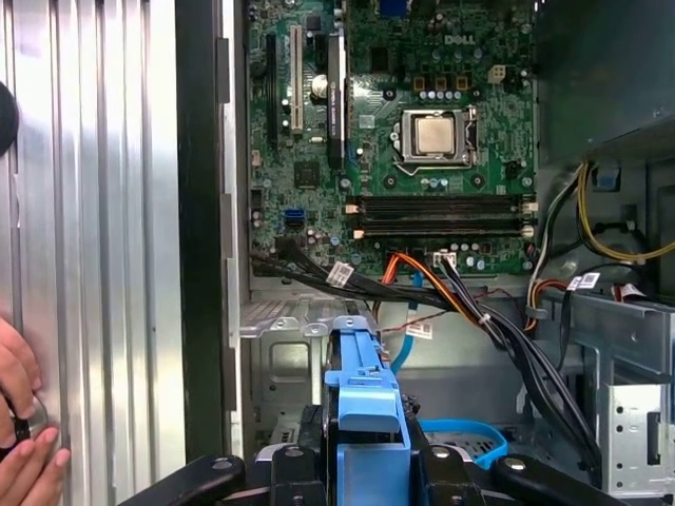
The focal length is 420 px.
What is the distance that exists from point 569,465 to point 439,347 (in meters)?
0.132

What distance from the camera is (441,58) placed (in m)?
0.354

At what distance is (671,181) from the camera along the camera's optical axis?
1.136 ft

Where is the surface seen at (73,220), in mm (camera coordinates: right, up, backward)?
(-236, 34, -372)

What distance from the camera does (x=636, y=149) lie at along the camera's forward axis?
301 mm

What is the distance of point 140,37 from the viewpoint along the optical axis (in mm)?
368

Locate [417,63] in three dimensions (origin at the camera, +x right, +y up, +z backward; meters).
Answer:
(0.069, 0.166, -0.354)

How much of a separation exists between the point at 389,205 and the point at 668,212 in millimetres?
235

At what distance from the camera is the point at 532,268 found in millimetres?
360

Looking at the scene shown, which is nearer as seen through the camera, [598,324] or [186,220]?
[186,220]

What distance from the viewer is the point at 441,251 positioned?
33.8cm

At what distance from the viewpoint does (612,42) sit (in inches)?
10.59

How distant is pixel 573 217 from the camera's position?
367 millimetres

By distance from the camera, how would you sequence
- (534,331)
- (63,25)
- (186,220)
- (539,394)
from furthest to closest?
(63,25) > (534,331) > (539,394) > (186,220)

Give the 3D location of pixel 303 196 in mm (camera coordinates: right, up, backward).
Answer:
(-28, 53, -354)

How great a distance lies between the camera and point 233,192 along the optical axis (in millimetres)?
205

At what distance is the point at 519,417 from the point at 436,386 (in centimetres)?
8.3

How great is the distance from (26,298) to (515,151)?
45.2 cm

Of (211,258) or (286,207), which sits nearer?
(211,258)

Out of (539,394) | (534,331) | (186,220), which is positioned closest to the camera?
(186,220)

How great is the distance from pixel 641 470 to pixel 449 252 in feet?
0.623

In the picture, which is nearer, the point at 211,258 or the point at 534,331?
the point at 211,258

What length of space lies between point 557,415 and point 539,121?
245mm
